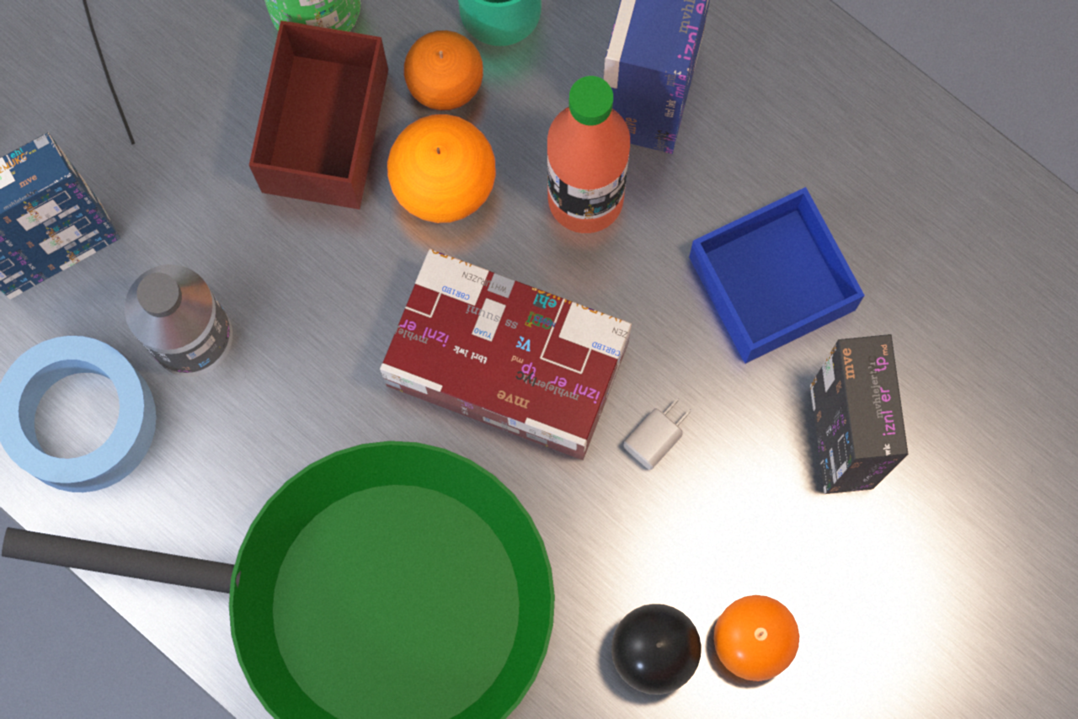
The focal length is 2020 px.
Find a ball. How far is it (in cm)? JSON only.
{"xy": [656, 648], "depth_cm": 145.6}
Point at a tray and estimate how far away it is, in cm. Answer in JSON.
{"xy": [776, 274], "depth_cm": 158.1}
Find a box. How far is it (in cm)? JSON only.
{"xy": [858, 414], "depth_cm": 139.8}
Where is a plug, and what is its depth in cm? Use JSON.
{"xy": [654, 437], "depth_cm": 153.2}
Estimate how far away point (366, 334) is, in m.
1.58
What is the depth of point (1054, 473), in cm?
154.9
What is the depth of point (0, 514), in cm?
250.2
